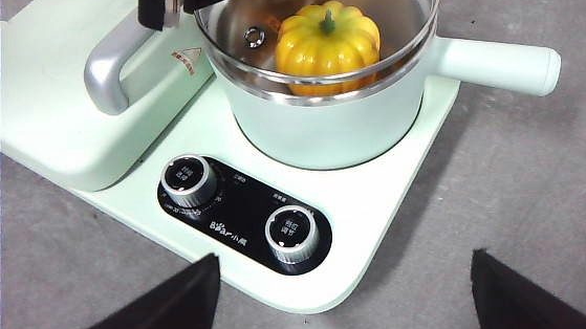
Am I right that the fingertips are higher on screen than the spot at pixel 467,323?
Yes.
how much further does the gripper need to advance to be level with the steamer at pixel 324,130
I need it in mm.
Close to 183mm.
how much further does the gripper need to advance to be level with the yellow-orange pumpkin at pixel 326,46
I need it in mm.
Close to 238mm.
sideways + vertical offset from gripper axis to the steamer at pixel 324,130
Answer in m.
Shift 0.013m left and 0.023m down.
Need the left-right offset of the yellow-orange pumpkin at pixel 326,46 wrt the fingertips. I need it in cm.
1.3cm left, roughly.
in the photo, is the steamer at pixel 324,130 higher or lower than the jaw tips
In the photo, the steamer at pixel 324,130 appears higher than the jaw tips.
